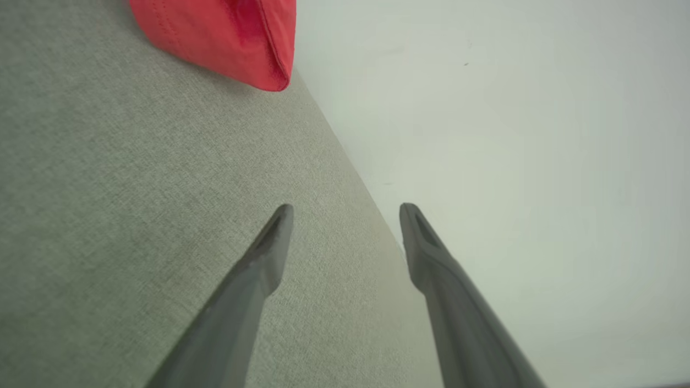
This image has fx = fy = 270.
Query: Say the depth of point [354, 227]. In centimeters, please. Roughly is fine. Leave out the unit.
Result: 34
Query: So how far is point [548, 31] from point [371, 257] (centimeters)? Roughly is fine. Leave out the unit.
Result: 52
Query: What distance is point [61, 248] from the camera at (centimeters)? Roughly is fine. Leave out the unit.
Result: 10
Query: Which one is closer to the lens, point [548, 31] or point [173, 126], in this image?
Result: point [173, 126]
Query: How far away from the viewer does point [394, 321] sit (centimeters)? Roughly is fine. Leave out the unit.
Result: 35
Query: Nearer to camera: point [371, 257], or point [606, 23]?
Result: point [371, 257]
Query: Estimate the real-world distance between point [354, 227] and point [173, 126]. In centimeters, please. Roughly is fine. Leave out the unit.
Result: 23
Query: How much distance lies between point [61, 248] and point [606, 23], point to point (centimeters)? Roughly is fine. Leave out the unit.
Result: 75
